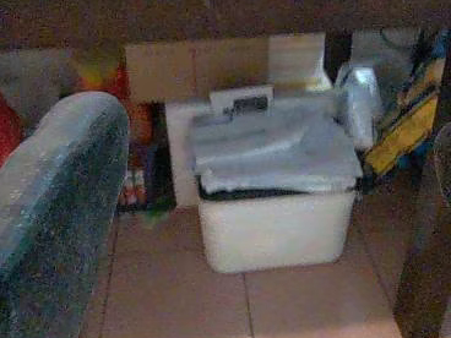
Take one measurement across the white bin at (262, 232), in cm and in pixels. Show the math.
Real size ≈ 28.9 cm
Edge pixels: (203, 236), (347, 228)
Size in the image = √((347 − 203)² + (236 − 228)²) = 144 px
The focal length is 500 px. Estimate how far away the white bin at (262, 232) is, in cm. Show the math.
Depth = focal length × real size ÷ size in the image = 500 × 28.9 ÷ 144 = 100.3 cm
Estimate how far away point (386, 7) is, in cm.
54.9
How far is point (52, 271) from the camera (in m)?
0.066
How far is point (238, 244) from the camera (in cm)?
99.6
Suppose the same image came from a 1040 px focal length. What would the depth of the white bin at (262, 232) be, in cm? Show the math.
Depth = focal length × real size ÷ size in the image = 1040 × 28.9 ÷ 144 = 208.7 cm
